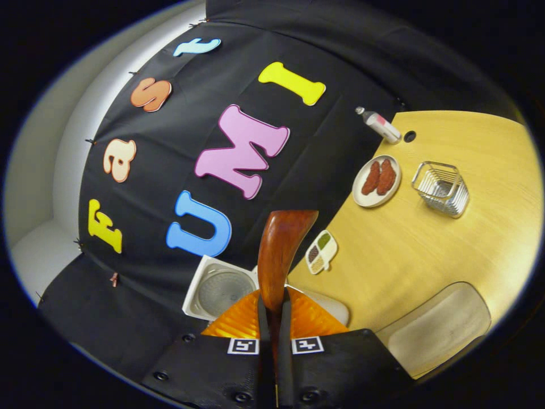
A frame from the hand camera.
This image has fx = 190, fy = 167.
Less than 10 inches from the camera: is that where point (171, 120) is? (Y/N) N
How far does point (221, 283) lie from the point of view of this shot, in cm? Approx. 48.6 centimetres
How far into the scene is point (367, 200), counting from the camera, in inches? Approx. 21.1 inches
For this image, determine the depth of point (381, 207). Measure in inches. Approx. 18.7 inches
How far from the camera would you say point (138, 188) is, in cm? Approx. 69.2 centimetres
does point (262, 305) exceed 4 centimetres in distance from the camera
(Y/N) Y
